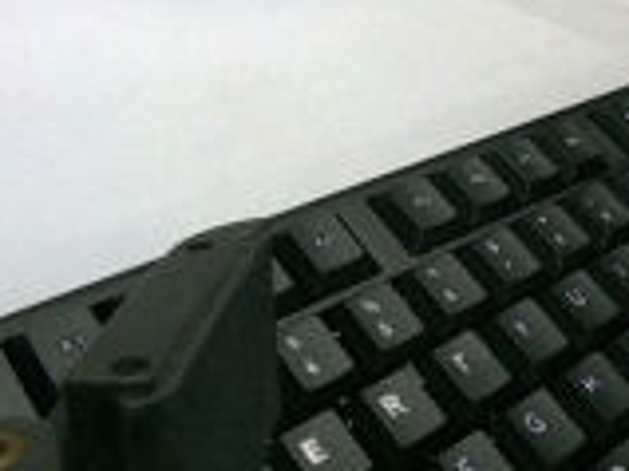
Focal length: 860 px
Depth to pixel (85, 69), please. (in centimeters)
24.1

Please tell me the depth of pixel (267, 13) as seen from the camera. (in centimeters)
27.6

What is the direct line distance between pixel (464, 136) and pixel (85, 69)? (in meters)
0.109

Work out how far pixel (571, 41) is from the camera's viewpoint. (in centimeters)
30.8

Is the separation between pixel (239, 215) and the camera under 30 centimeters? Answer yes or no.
Yes.

